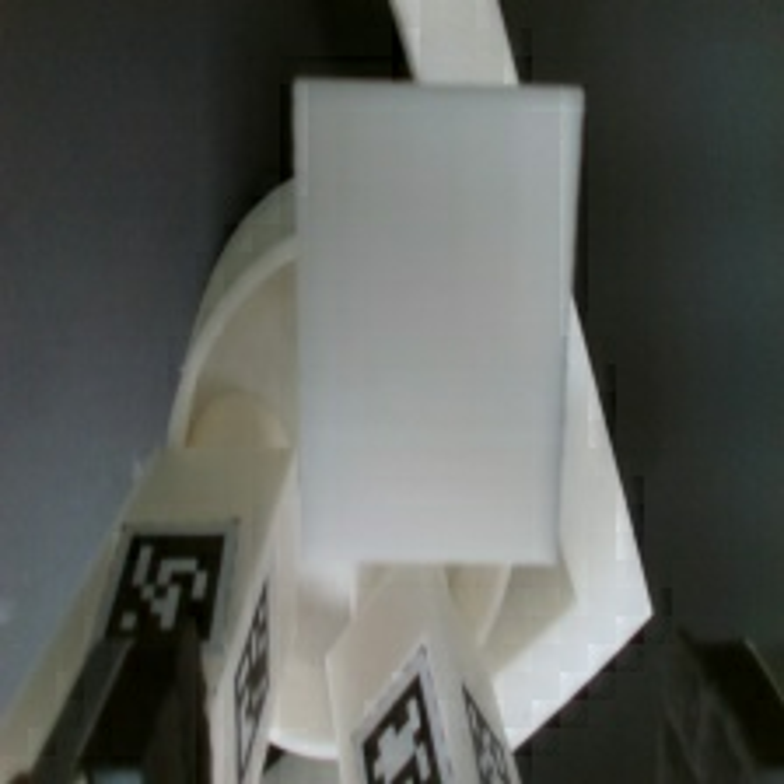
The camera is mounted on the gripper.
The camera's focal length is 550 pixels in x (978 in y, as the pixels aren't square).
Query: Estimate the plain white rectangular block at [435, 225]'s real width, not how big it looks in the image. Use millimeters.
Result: 34 millimeters or so.
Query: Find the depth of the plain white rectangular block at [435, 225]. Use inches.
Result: Looks like 2.7 inches.
